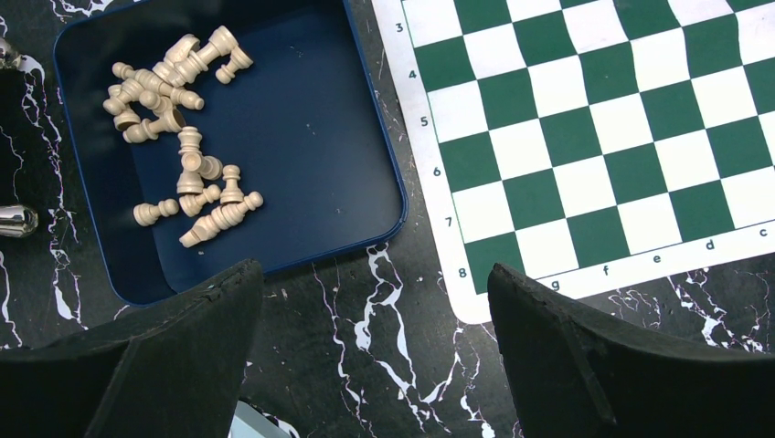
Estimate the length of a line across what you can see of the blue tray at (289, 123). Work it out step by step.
Actual size ≈ 19.5 cm
Edges: (80, 170), (372, 93)
Apparent size = √((372 - 80)² + (170 - 93)²) = 302 px
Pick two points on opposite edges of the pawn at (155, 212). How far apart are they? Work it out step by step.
Actual size ≈ 3.0 cm
Edges: (134, 216), (179, 209)
Apparent size = √((179 - 134)² + (216 - 209)²) = 46 px
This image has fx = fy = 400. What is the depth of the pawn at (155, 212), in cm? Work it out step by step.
Distance from the camera = focal length · actual size / apparent size = 400 · 3.0 / 46 = 26.1 cm
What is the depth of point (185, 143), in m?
0.278
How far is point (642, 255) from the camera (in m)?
0.274
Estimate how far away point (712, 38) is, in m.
0.277
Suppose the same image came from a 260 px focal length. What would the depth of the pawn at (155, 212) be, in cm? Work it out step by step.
Distance from the camera = focal length · actual size / apparent size = 260 · 3.0 / 46 = 17.0 cm
